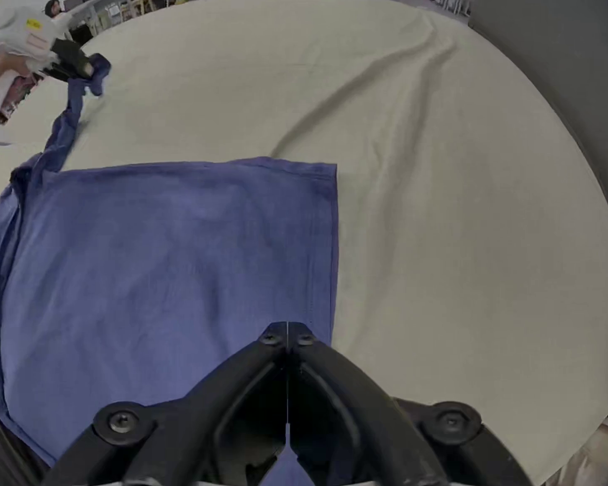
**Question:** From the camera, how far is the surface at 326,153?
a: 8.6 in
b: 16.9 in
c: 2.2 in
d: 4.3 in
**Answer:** a

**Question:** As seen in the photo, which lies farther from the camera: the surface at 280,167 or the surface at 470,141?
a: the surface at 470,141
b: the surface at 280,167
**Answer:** a

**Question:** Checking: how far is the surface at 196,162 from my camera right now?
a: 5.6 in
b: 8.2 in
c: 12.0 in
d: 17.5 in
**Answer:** b

